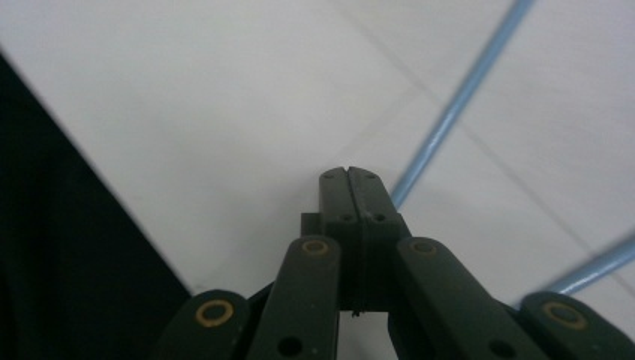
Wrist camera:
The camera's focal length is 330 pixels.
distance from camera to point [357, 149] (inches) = 5
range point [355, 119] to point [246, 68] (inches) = 2
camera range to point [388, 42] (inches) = 5
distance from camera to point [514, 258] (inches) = 4
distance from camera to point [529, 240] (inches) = 4
